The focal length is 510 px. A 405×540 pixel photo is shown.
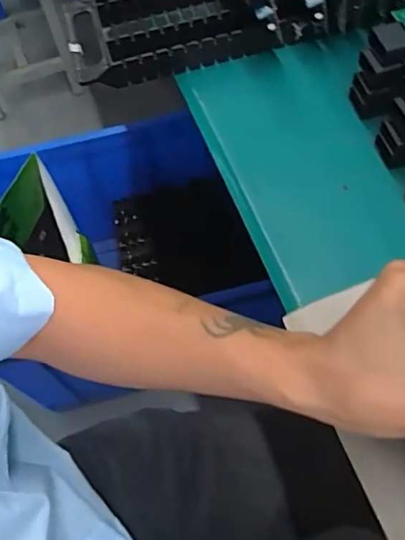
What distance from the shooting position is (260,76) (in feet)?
1.684

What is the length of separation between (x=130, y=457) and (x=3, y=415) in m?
0.209

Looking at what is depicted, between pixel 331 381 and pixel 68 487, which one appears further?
pixel 68 487

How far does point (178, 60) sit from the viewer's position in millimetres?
501

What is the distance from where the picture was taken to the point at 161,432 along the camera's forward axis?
1.868 ft

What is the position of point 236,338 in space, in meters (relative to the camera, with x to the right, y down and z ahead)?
(0.020, 0.040, 0.318)

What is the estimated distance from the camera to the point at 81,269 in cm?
38.6

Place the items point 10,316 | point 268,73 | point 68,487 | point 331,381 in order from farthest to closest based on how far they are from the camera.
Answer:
point 268,73 → point 68,487 → point 10,316 → point 331,381

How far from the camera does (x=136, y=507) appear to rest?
518mm

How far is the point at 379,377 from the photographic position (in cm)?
26.0

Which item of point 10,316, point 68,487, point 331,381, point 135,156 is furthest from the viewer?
point 135,156

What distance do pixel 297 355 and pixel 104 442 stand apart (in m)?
0.336

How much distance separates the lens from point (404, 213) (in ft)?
1.402

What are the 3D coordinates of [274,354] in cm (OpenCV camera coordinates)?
(4.2, 4.7, 30.3)

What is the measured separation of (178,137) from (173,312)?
77.0 cm

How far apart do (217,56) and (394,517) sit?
1.400 feet

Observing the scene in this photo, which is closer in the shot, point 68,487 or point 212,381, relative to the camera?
point 212,381

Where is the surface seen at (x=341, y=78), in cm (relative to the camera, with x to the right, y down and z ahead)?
(13.8, -19.2, 48.9)

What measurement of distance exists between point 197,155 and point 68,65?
60.5 centimetres

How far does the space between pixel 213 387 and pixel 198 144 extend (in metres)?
0.805

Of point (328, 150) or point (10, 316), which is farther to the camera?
point (328, 150)

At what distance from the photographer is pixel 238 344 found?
316 mm

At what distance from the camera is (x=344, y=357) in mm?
275
